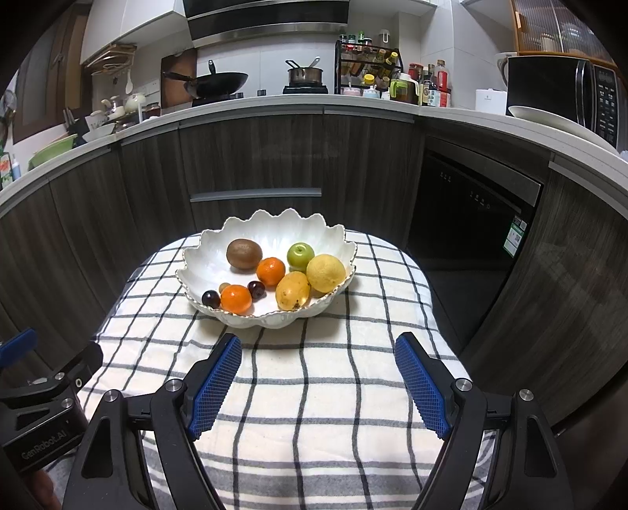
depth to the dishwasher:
55.6 cm
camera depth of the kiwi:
39.7 cm
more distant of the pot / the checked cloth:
The pot
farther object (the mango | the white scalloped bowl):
The white scalloped bowl
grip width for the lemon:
5.6 cm
